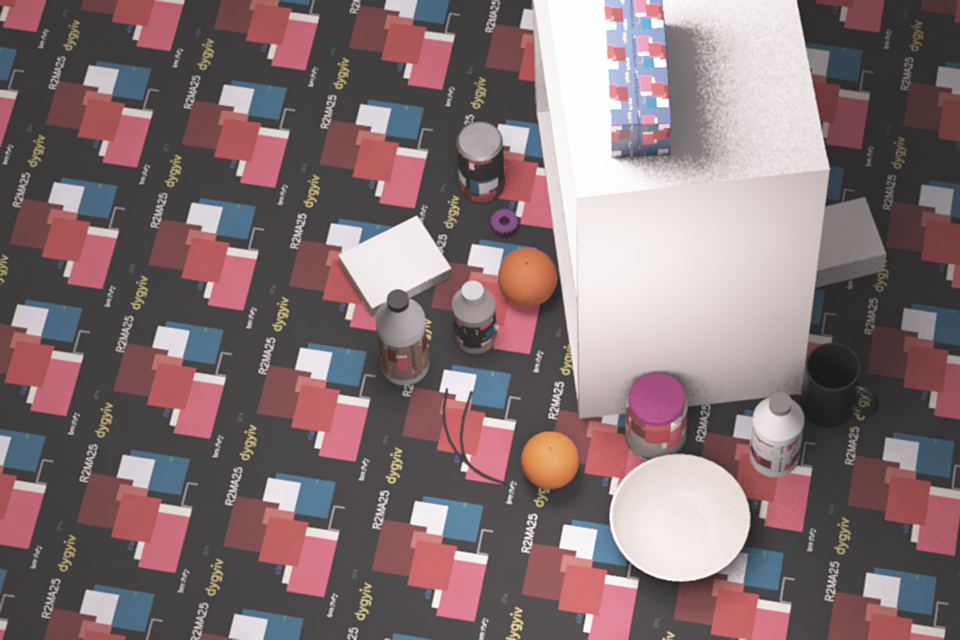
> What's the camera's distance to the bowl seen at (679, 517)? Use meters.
4.22
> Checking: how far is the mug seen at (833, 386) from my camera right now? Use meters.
4.31
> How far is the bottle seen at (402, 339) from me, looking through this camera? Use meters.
4.22
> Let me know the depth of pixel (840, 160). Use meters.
4.49
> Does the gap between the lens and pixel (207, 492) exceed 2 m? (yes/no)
Yes
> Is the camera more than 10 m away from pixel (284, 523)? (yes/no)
No
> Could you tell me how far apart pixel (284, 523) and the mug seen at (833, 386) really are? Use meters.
0.79
